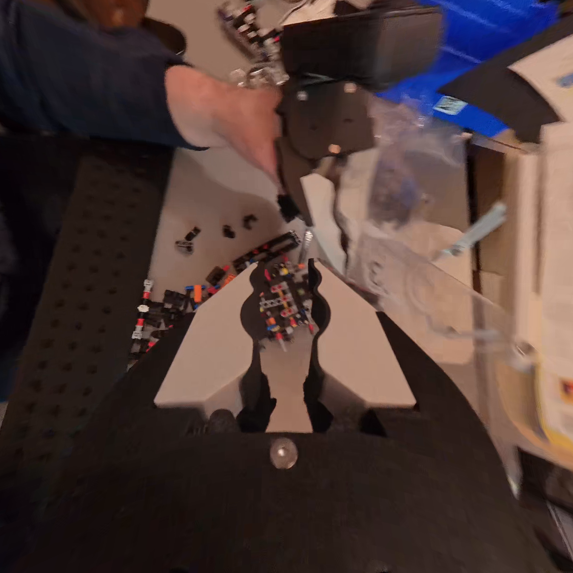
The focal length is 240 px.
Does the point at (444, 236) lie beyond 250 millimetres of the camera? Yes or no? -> yes
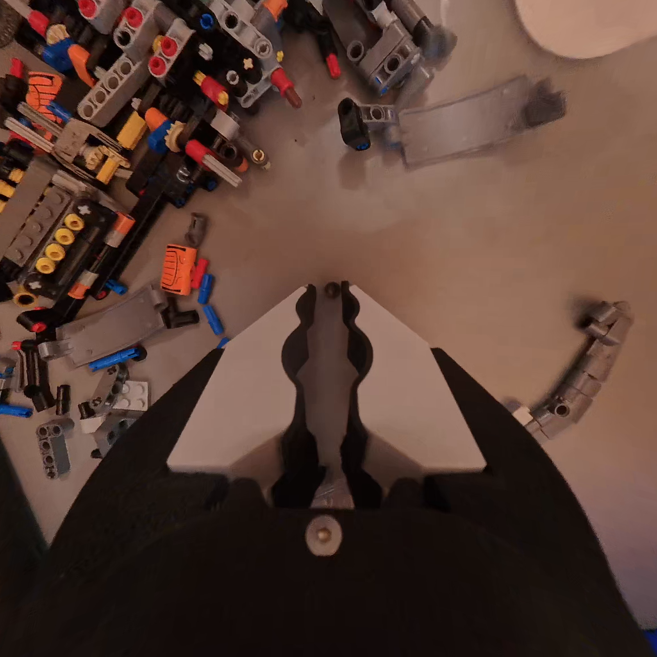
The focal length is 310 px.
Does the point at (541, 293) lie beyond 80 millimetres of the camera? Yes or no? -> yes
